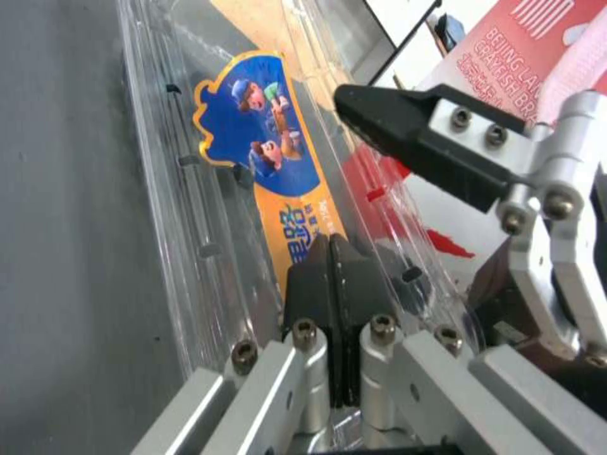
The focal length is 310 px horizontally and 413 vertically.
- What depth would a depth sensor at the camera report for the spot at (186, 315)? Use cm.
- around 13.8cm
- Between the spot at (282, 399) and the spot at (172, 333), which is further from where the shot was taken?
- the spot at (172, 333)
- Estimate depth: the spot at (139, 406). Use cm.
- around 10.8cm
